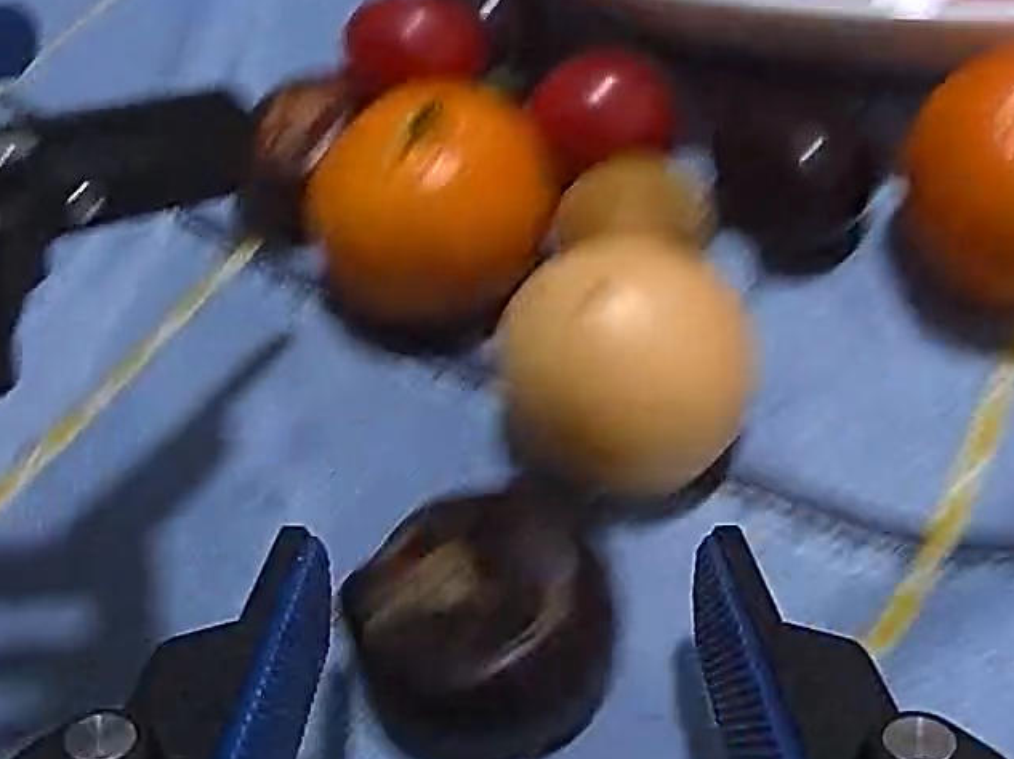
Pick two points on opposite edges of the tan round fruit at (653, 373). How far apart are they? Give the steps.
True span: about 4.0 cm
Edges: (510, 302), (742, 418)
Span in the image = sqrt((742 - 510)^2 + (418 - 302)^2) = 259 px
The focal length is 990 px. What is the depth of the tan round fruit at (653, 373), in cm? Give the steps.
Distance from the camera = focal length * true span / span in the image = 990 * 4.0 / 259 = 15.3 cm
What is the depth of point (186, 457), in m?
0.183
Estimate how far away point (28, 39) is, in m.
0.207
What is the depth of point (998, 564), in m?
0.137
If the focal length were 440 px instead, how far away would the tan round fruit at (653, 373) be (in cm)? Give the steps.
Distance from the camera = focal length * true span / span in the image = 440 * 4.0 / 259 = 6.8 cm
